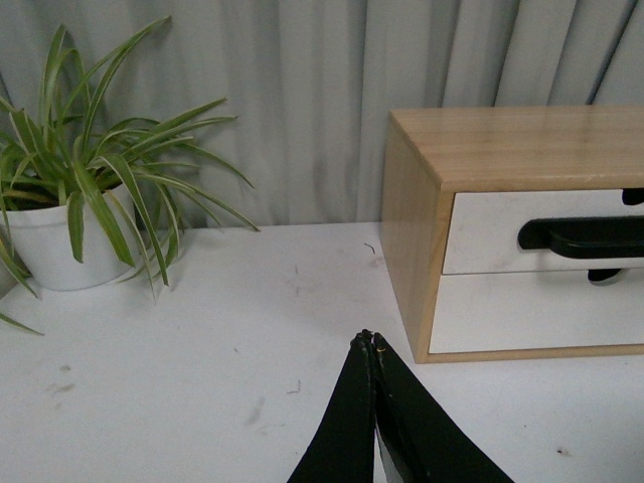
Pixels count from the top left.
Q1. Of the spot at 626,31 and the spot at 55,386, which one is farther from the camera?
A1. the spot at 626,31

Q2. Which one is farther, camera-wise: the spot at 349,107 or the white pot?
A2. The more distant is the spot at 349,107.

